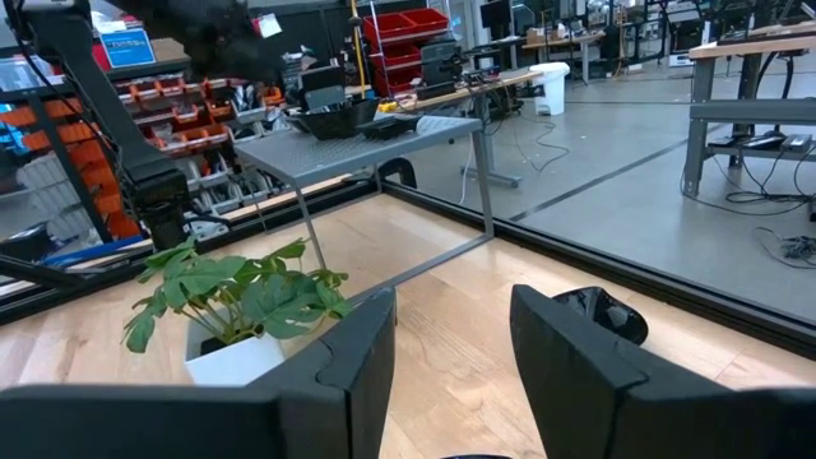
**Are the jaws nearer the white pot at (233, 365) or the green plant?
1. the green plant
2. the white pot**
1.

